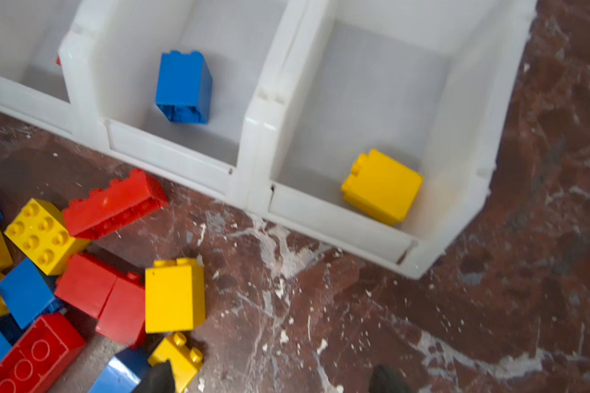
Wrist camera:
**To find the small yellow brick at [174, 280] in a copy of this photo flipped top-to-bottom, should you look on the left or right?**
left

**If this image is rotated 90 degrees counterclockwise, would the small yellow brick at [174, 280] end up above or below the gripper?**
below

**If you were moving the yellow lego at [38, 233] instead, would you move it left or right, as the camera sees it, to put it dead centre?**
right

